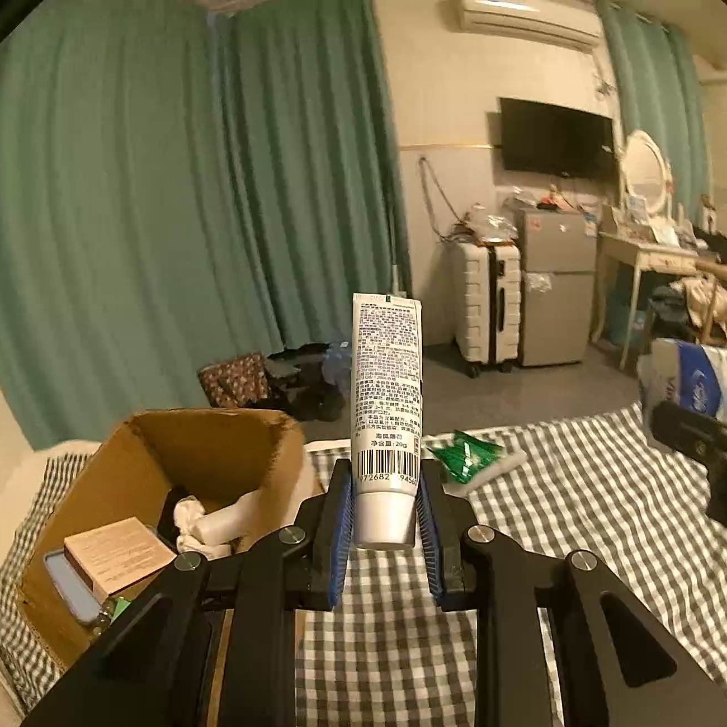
line length the white suitcase at x=487, y=273 to the small fridge at x=556, y=246 (centimetres): 37
depth to the white tube at x=385, y=397 (centimetres): 12
depth reading for the cardboard box at x=221, y=455 (centimetres): 32
